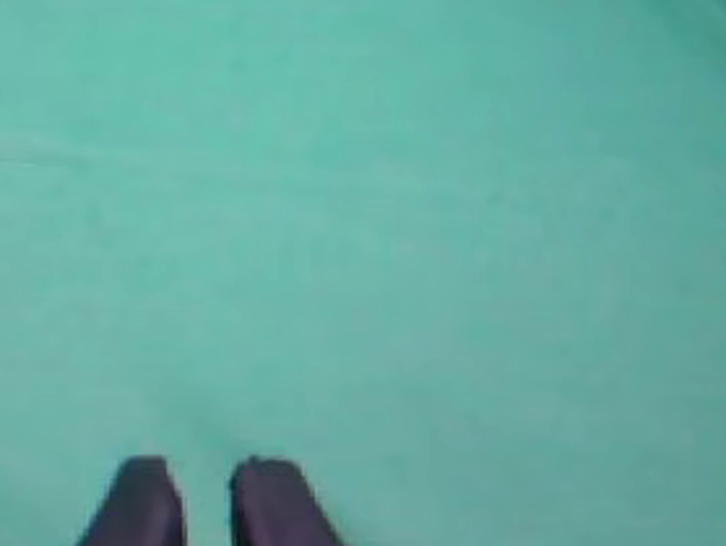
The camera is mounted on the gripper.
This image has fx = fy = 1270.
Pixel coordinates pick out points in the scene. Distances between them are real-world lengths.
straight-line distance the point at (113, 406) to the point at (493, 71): 21.2 centimetres
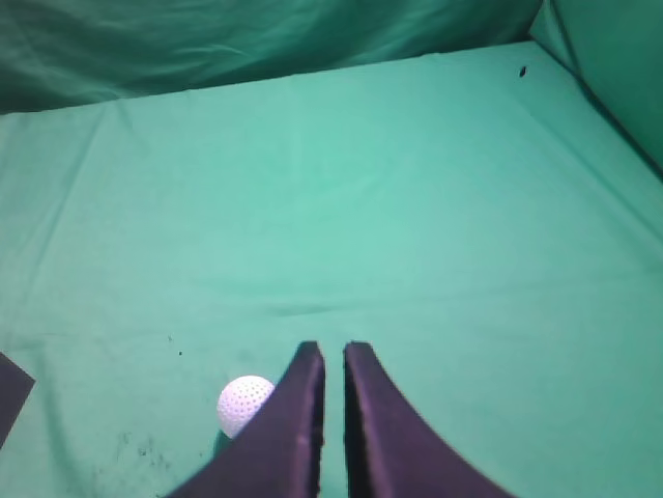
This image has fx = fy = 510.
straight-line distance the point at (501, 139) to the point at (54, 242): 44.2 centimetres
